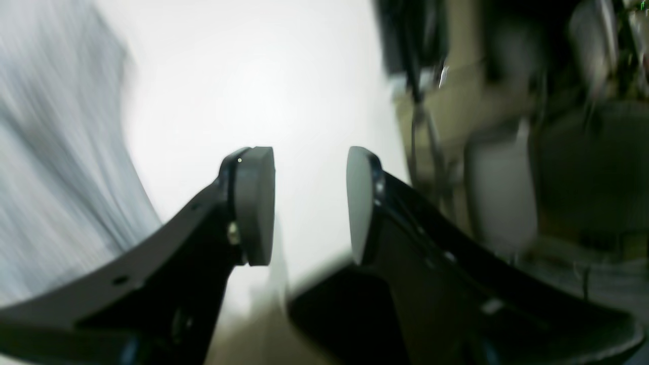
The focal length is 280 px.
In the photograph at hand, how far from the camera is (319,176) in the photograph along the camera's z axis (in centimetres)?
26.7

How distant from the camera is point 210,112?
0.698 feet

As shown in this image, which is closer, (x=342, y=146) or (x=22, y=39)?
(x=22, y=39)

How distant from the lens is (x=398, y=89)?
1.087ft

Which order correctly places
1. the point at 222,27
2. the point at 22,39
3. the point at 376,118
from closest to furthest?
the point at 22,39
the point at 222,27
the point at 376,118

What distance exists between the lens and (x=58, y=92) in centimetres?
16.4

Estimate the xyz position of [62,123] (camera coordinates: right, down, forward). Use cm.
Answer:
(-15.9, -3.6, 16.5)

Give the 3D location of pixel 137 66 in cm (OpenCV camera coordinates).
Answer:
(-12.7, -7.9, 18.7)

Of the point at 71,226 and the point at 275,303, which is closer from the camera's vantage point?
the point at 71,226

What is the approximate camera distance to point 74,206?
0.550ft

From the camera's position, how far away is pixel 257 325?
228mm

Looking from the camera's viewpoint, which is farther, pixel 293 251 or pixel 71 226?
pixel 293 251

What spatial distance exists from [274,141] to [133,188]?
109mm

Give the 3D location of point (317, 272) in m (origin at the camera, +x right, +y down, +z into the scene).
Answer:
(-0.008, 0.085, 0.262)

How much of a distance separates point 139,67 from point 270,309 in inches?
8.19

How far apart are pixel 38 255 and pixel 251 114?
0.162 metres

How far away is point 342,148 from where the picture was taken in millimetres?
282

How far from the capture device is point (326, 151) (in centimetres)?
27.2

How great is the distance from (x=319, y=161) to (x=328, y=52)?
0.361 ft

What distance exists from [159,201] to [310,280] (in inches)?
5.63

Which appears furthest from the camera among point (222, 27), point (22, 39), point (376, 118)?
point (376, 118)

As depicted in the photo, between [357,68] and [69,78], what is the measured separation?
0.780 ft

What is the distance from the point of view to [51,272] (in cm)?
16.2
